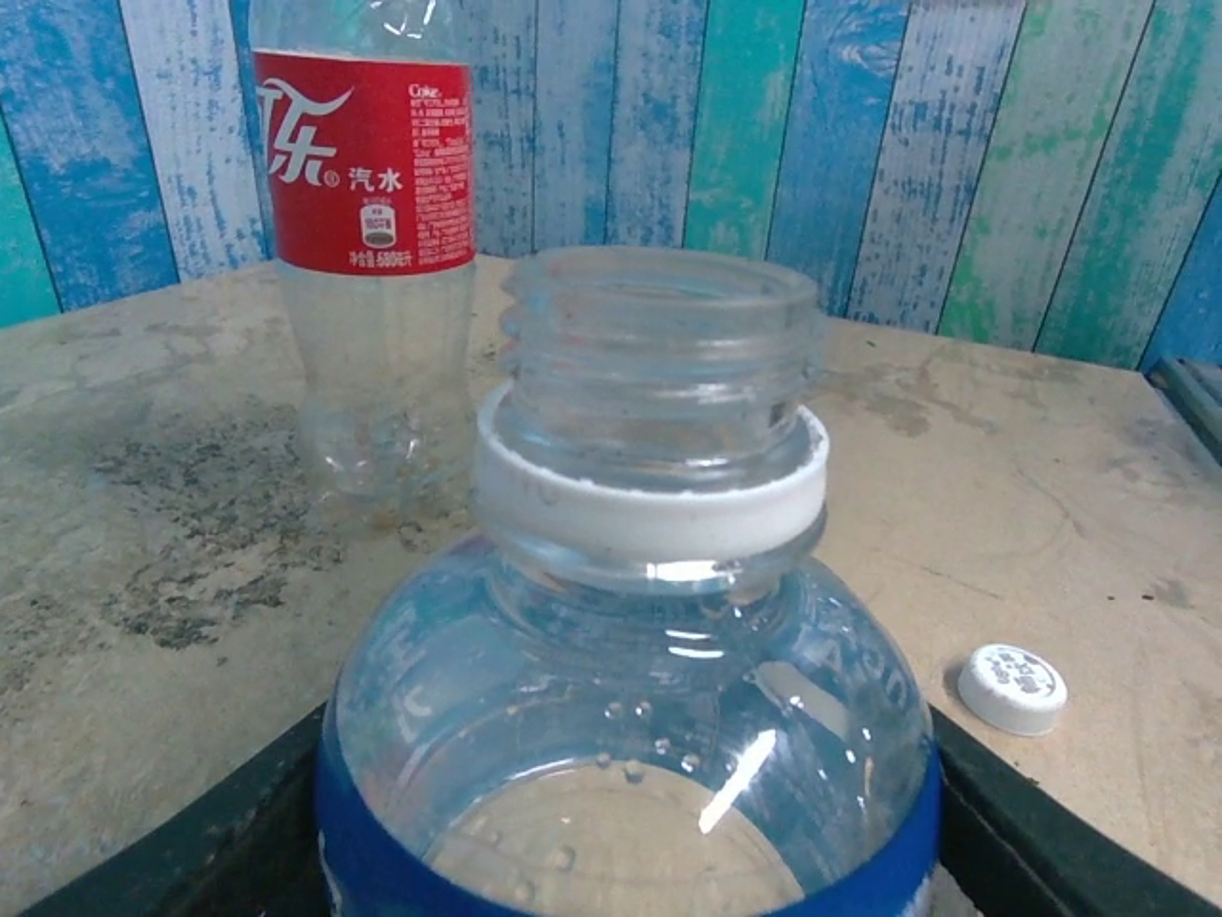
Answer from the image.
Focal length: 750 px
Tell me which is wider in reality: the red label located at column 367, row 138 or the white cap located at column 1012, row 688. Answer in JSON.
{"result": "red label"}
For the white cap located at column 1012, row 688 to end up at the small bottle located at column 363, row 81, does it shift right or left? Answer in JSON.
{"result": "left"}
quick one: in the image, would the white cap located at column 1012, row 688 go down or up to get to the red label located at column 367, row 138? Answer in JSON.
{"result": "up"}
Tell me which way the red label located at column 367, row 138 should move sideways to be centred in the frame. Answer in JSON.
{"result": "right"}
To bring the small bottle located at column 363, row 81 over to the white cap located at column 1012, row 688, does the robot need to move it down or up in the image? Answer in JSON.
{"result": "down"}
